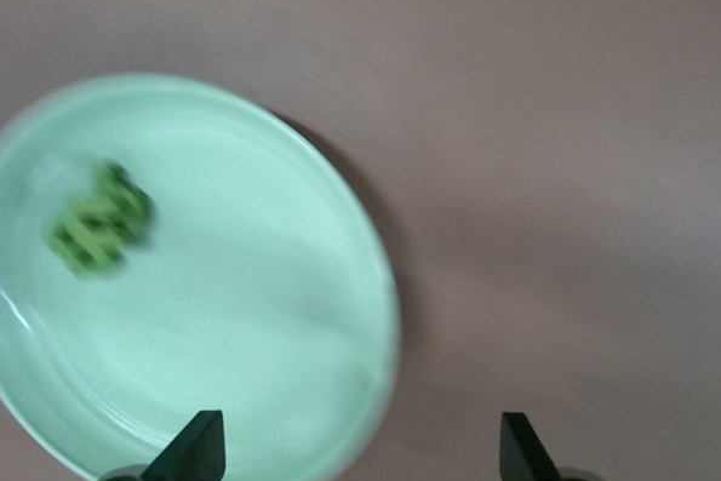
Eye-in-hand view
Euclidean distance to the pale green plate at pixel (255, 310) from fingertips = 91 mm.
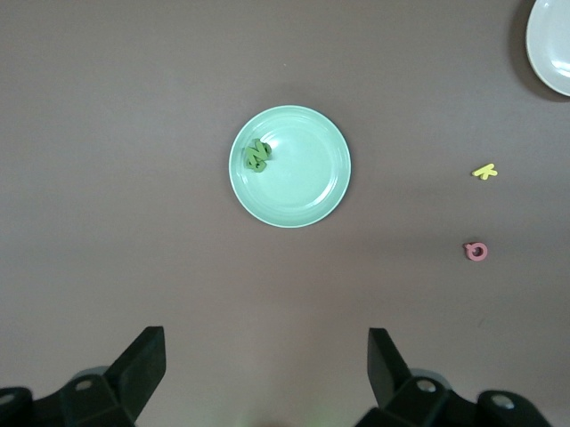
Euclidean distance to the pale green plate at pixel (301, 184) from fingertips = 444 mm.
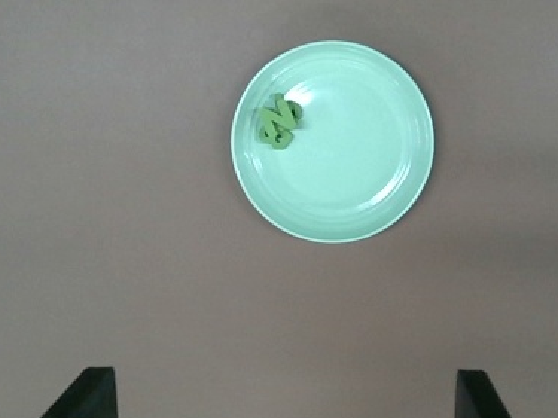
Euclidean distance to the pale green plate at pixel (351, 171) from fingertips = 437 mm.
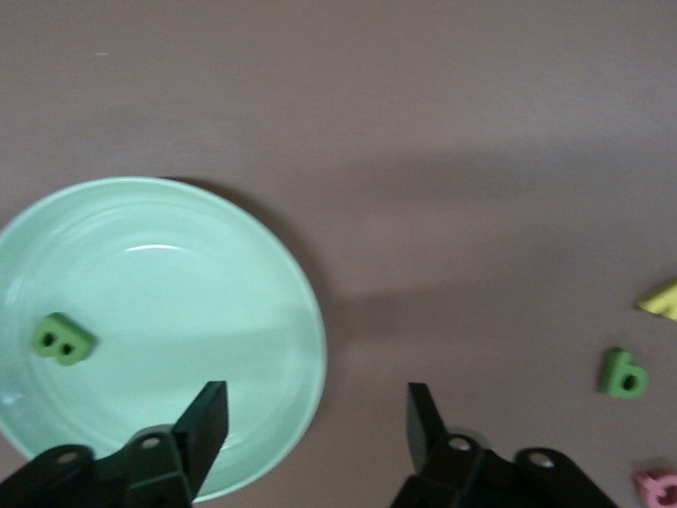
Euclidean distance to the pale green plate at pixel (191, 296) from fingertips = 123 mm.
